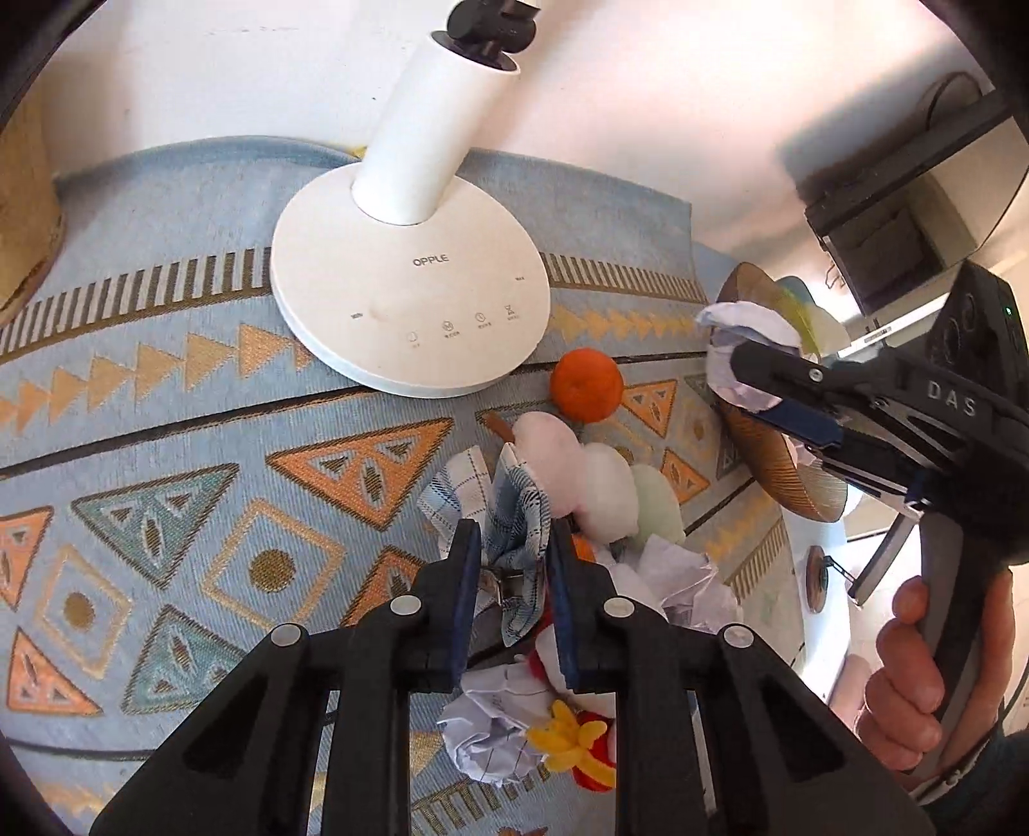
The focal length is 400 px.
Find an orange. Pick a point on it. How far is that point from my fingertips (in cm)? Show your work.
Where the fingertips would meet: pixel (509, 531), depth ~ 13.1 cm
Orange: pixel (587, 384), depth ~ 20.1 cm
Forward = object depth - fingertip depth = 20.1 - 13.1 = 7.0 cm
Right of the fingertips ~ 4.0 cm
Down from the fingertips ~ -5.8 cm
Distance = sqrt(forward**2 + right**2 + down**2) = sqrt(7.0**2 + 4.0**2 + (-5.8)**2) = 9.9 cm
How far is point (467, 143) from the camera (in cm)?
15.1
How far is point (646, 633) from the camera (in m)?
0.067
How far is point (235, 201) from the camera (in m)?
0.153
